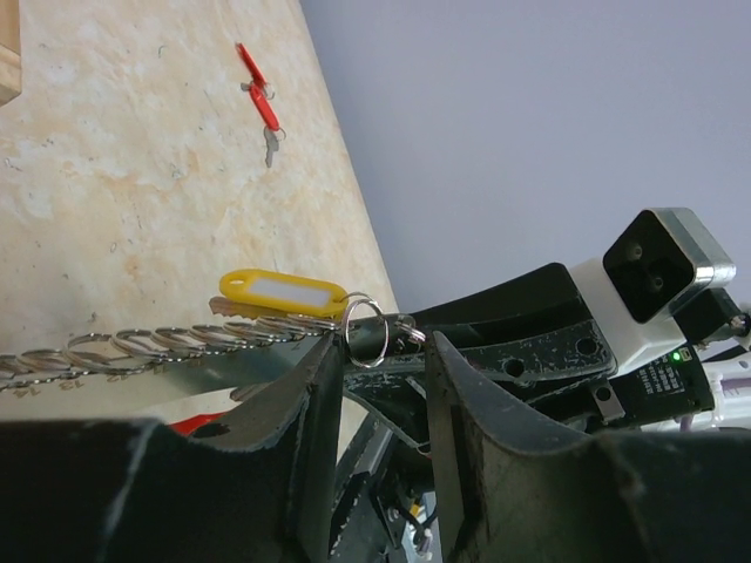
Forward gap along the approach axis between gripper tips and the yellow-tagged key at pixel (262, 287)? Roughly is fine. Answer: That'd be 2 centimetres.
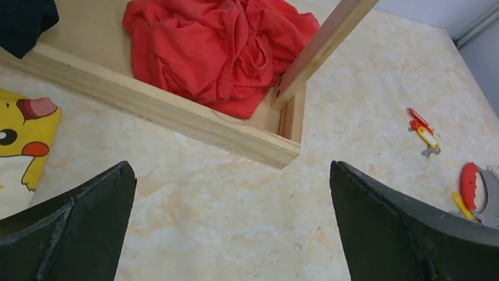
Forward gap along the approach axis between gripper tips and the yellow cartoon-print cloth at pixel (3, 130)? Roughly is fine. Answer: That'd be 13 centimetres.
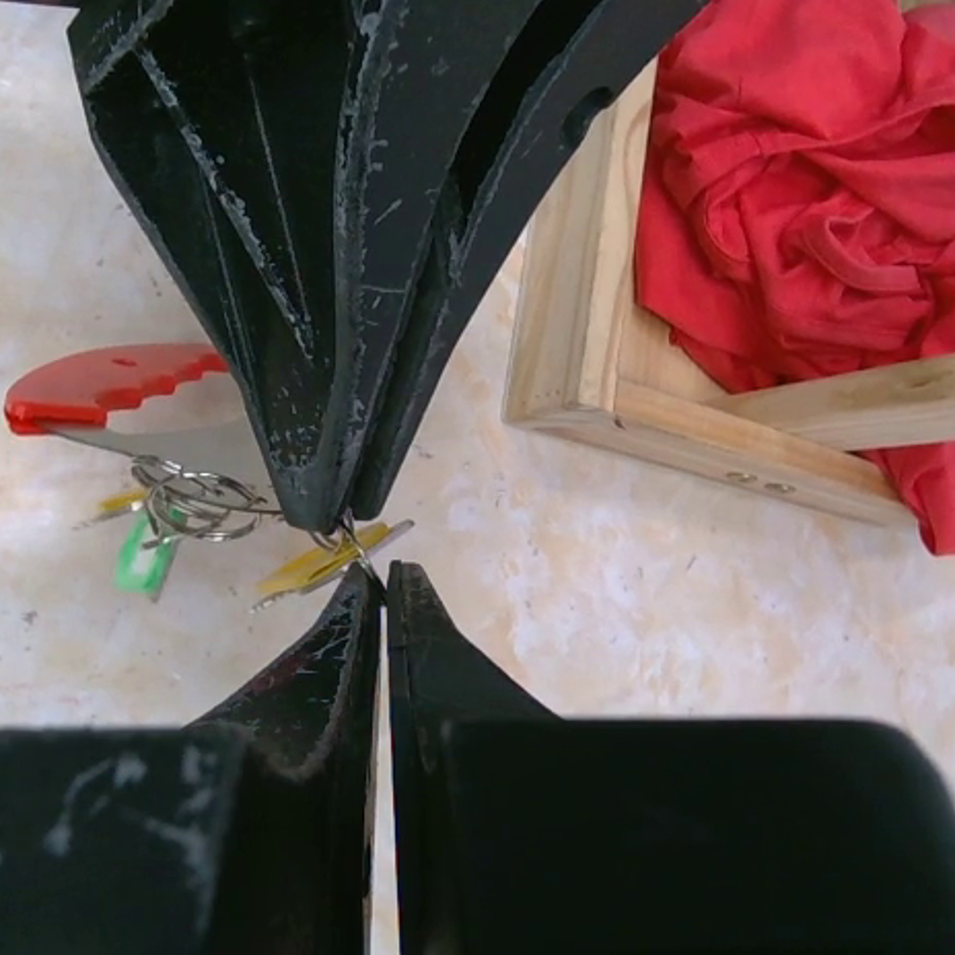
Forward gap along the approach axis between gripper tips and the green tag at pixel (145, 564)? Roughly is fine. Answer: That'd be 7 centimetres.
